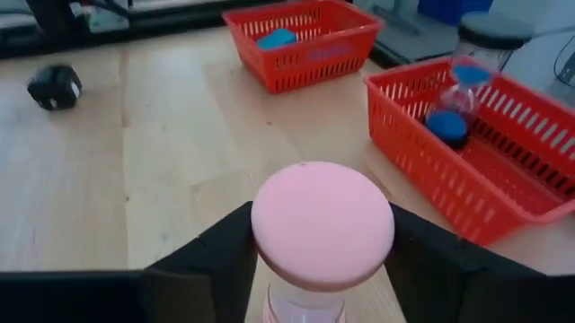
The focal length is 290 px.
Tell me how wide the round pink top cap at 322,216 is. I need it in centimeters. It measures about 4.1 centimeters.
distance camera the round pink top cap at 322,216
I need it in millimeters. 85 millimeters, roughly.
